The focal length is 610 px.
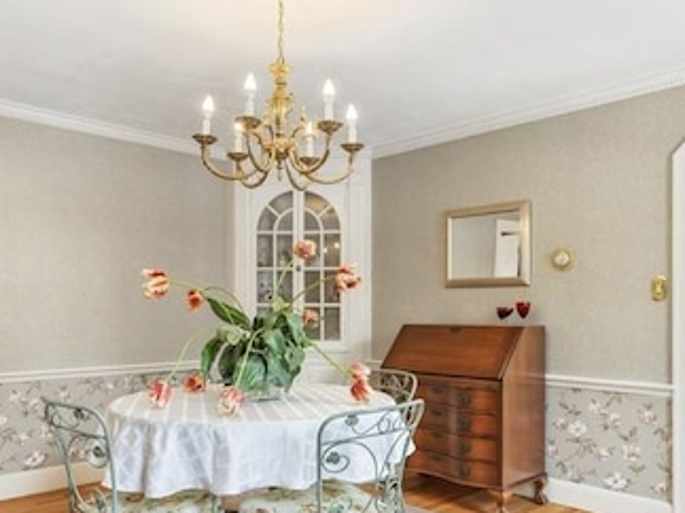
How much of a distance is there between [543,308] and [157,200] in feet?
8.91

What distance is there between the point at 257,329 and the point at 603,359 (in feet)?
7.07

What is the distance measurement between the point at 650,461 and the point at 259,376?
2.28 metres

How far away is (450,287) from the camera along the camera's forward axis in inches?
166

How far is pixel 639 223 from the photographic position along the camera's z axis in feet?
11.2

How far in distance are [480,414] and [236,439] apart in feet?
6.06

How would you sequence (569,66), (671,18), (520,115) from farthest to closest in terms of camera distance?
1. (520,115)
2. (569,66)
3. (671,18)

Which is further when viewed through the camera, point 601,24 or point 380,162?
point 380,162

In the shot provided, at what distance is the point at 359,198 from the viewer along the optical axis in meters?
4.75

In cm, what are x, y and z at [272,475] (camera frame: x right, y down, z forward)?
(-23, 73, 197)

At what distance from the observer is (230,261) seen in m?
4.67

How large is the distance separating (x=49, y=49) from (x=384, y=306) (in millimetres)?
2730

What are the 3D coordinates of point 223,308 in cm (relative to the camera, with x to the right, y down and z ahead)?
(-47, 21, 240)

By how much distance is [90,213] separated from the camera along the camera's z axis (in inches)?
159

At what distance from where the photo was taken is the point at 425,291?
4.37 meters

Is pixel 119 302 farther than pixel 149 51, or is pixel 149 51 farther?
pixel 119 302

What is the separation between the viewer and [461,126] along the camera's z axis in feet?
13.6

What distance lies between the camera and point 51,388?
12.4 ft

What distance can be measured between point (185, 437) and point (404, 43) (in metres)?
2.02

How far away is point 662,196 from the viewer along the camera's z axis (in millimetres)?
3325

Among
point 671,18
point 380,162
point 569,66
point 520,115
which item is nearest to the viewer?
point 671,18

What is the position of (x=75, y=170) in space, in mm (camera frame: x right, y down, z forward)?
(-1738, -542, 4004)
